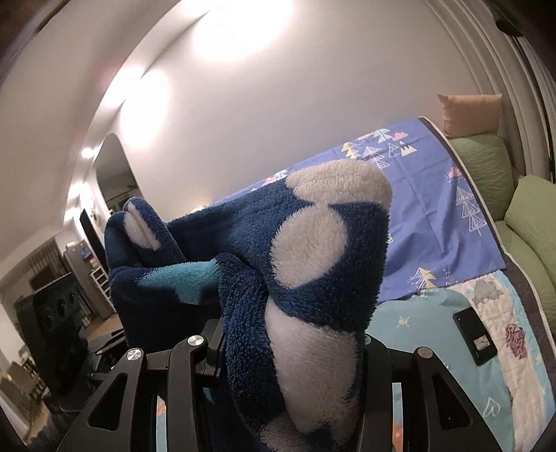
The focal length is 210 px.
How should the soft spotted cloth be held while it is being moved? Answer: Grip it firmly through its thick folds and lift it clear so that it doesn't drag.
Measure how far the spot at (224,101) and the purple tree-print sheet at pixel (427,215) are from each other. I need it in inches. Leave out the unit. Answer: 50
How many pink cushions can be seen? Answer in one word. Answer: One
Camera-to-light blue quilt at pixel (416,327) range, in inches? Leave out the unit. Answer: 16
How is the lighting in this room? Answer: Bright, with glare on the wall
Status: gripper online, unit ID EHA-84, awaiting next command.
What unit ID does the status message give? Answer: The unit ID is EHA-84.
